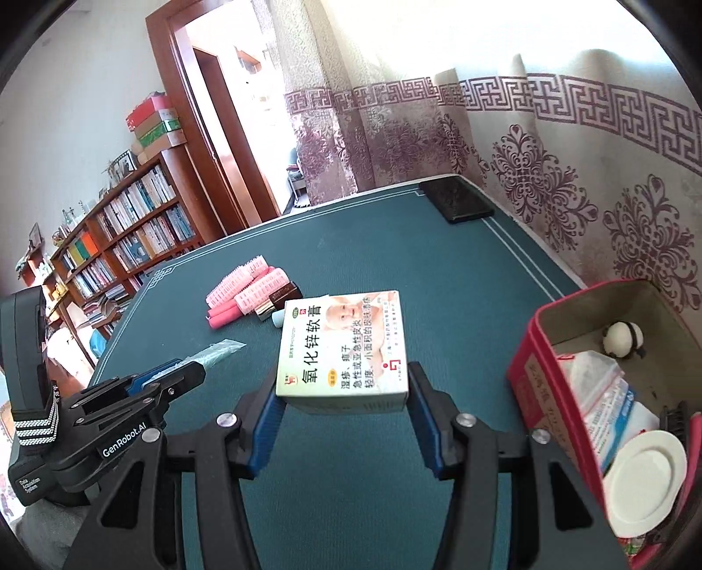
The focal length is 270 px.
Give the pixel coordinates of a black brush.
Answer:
(676, 421)

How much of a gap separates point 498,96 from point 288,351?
35.9 cm

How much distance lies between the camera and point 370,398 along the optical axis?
0.09 metres

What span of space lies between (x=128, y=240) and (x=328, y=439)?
69.68 inches

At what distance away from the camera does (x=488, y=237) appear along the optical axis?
31.8 cm

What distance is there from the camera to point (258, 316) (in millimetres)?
325

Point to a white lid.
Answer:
(645, 469)

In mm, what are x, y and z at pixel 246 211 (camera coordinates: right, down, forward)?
(-608, -529, 1495)

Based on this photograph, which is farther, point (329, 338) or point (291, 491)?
point (291, 491)

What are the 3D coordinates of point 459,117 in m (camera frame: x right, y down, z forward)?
(0.217, -0.350, 0.403)

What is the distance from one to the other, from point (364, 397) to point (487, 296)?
8.40 inches

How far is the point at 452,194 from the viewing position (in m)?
0.41

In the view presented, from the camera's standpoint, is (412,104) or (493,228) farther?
(412,104)

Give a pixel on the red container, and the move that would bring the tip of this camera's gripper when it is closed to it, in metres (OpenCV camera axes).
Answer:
(549, 390), offset (0.116, 0.017, -0.011)

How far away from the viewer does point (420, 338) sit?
0.24 meters

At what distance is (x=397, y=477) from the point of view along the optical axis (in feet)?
0.51

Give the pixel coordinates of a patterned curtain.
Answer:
[571,176]

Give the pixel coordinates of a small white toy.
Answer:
[623, 340]

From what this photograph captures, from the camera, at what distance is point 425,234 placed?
35.9 cm

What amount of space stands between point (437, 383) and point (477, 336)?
0.06 metres

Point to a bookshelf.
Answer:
[132, 228]

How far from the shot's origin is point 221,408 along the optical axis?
235 millimetres

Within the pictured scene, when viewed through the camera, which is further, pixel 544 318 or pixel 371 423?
pixel 371 423
